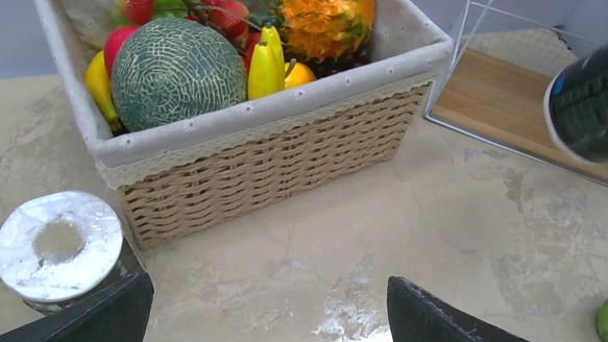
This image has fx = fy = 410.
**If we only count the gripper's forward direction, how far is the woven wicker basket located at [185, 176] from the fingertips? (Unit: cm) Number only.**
19.4

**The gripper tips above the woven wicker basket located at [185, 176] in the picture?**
No.

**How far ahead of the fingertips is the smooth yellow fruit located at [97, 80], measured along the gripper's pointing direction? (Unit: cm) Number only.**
31.4

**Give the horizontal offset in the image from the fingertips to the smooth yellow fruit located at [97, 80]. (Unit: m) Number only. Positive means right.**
-0.193

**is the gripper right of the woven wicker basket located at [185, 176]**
Yes.

